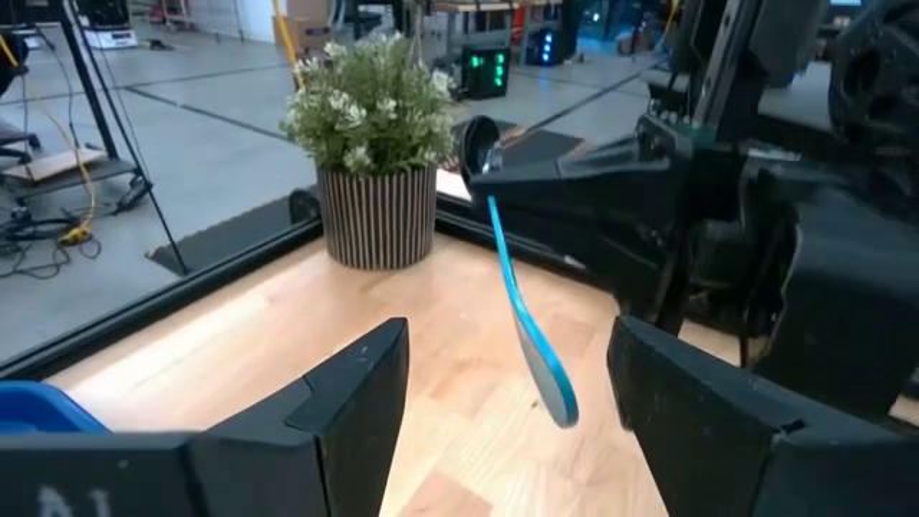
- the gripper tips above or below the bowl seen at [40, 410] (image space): Above
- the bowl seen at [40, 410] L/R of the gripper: Left
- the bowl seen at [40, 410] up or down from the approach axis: Down
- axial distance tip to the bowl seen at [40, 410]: 17 cm
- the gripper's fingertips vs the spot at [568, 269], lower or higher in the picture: Lower
